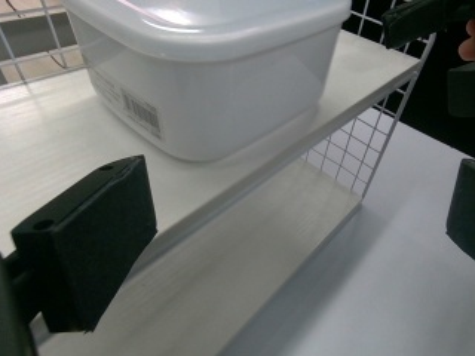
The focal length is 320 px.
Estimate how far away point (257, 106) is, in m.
0.157
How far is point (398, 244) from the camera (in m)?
0.389
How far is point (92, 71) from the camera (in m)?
0.164
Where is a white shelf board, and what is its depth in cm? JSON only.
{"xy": [43, 134], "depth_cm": 16.5}
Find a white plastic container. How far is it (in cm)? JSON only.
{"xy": [208, 67], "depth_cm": 12.1}
